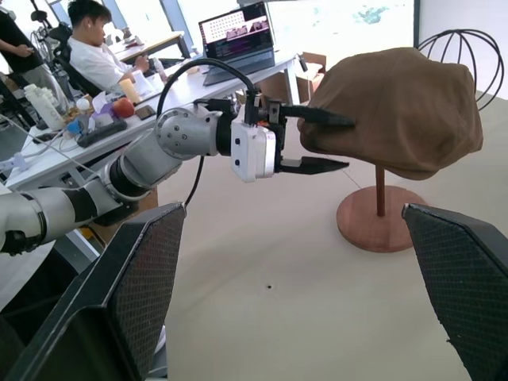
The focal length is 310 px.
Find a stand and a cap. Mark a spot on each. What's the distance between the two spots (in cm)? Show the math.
Stand: pixel (379, 216), depth ≈ 48.4 cm
Cap: pixel (398, 112), depth ≈ 32.3 cm
Gap across the image ≈ 13.0 cm
Depth gap = 48.4 - 32.3 = 16.1 cm
Distance = sqrt(gap across the image^2 + depth gap^2) = sqrt(13.0^2 + 16.1^2) = 20.7 cm
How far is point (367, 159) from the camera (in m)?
0.346
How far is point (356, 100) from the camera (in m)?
0.345
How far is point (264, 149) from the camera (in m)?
0.287
